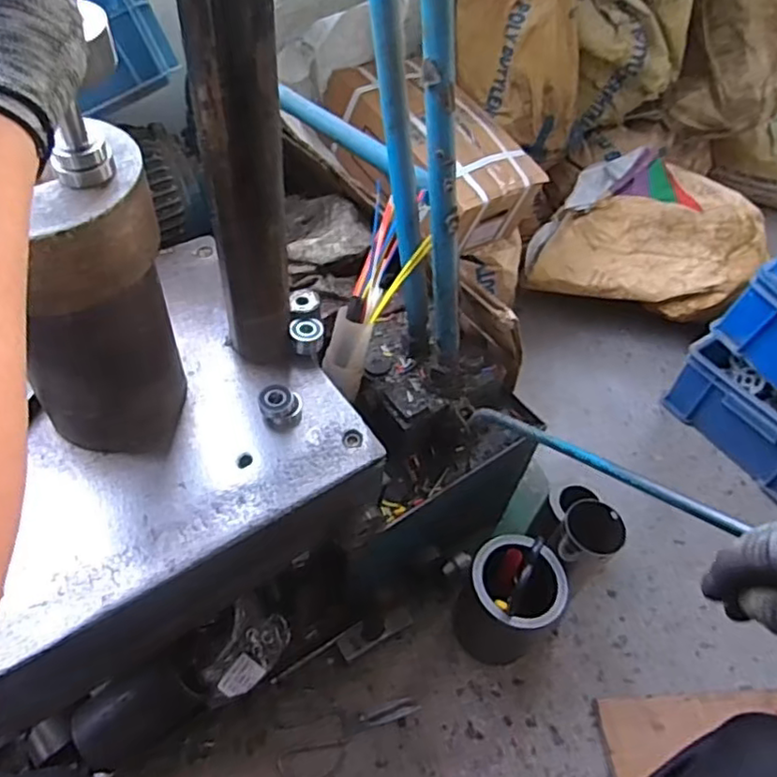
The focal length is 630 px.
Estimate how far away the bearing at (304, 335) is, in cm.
66.8
